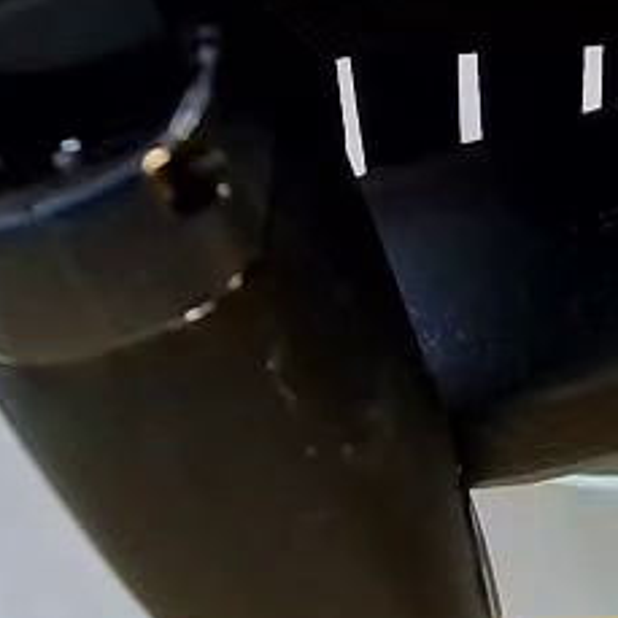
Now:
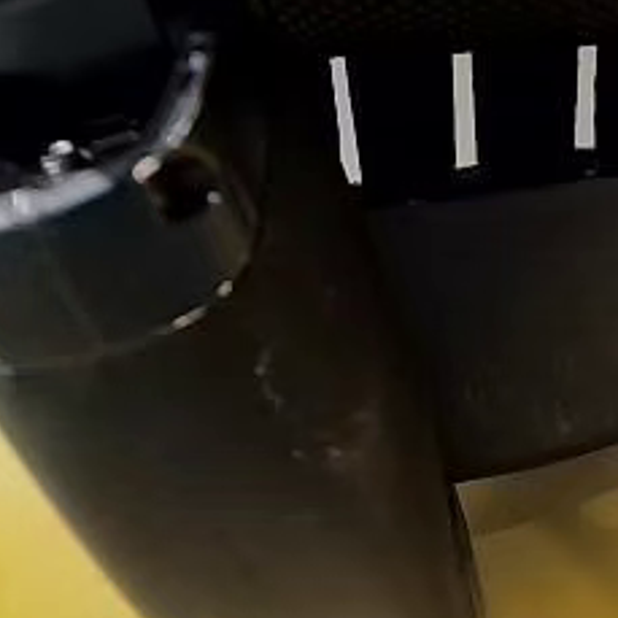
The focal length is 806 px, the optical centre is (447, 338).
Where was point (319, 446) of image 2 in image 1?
on the gripper
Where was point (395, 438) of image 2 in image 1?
on the gripper
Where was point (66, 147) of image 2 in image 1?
on the gripper
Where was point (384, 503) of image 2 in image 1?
on the gripper
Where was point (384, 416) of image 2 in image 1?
on the gripper
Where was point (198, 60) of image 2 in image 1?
on the gripper
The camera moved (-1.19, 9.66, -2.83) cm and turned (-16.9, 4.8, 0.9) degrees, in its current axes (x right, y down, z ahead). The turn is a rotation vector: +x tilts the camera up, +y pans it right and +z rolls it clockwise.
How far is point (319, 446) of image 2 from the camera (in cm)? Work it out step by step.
Match in image 1: it moves with the camera, so can't triangulate
Estimated depth ≈ 5.8 cm
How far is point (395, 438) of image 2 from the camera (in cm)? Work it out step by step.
Match in image 1: it moves with the camera, so can't triangulate
Estimated depth ≈ 6.3 cm
